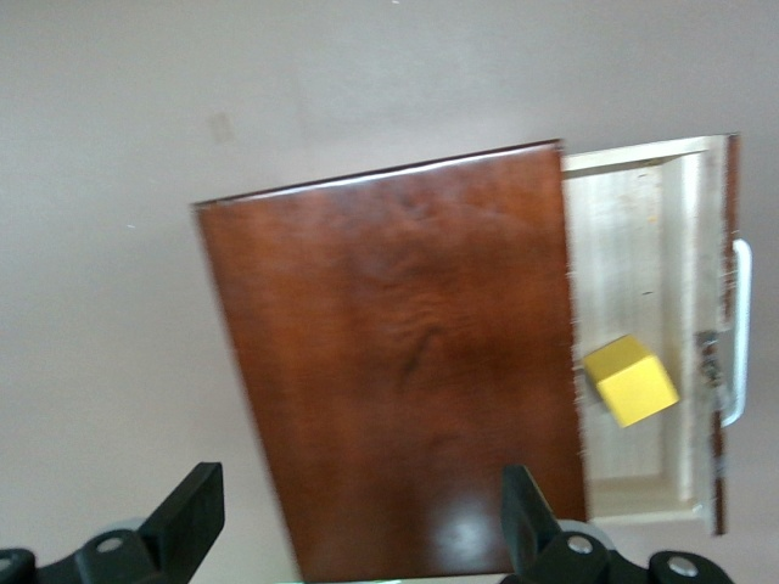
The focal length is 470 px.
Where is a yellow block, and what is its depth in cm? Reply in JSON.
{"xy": [628, 376], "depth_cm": 38.0}
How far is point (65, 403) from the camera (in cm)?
65.0
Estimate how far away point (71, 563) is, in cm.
10.4
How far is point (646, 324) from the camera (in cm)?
41.5
